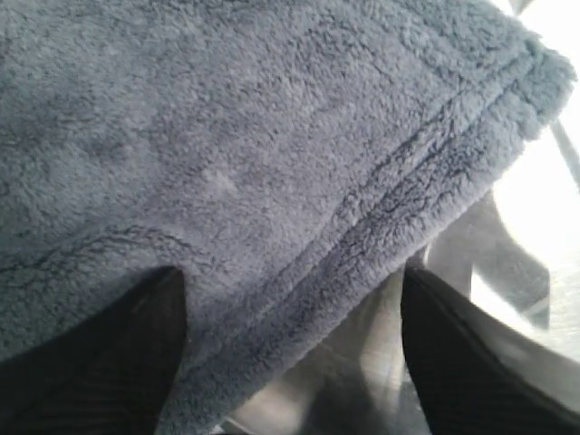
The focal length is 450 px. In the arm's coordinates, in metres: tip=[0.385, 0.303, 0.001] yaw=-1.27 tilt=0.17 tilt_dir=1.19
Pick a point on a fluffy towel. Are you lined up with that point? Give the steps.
Fluffy towel: at (275, 149)
Spot straight below the gripper: (295, 324)
Error right in the picture ≈ -0.008 m
Error up in the picture ≈ 0.046 m
Picture right, in the arm's axes = (cos(yaw), sin(yaw)) = (cos(-1.27), sin(-1.27)) = (0.296, -0.955)
Picture up, in the arm's axes = (-sin(yaw), cos(yaw)) = (0.955, 0.296)
Move = error right × picture right + error up × picture up = -0.008 × (0.296, -0.955) + 0.046 × (0.955, 0.296) = (0.042, 0.021) m
New position = tip + move = (0.385, 0.303) + (0.042, 0.021) = (0.427, 0.324) m
Length of the move = √(0.042² + 0.021²) = 0.047 m
Lined up (within 0.02 m)? 0.047 ≥ 0.02, so no
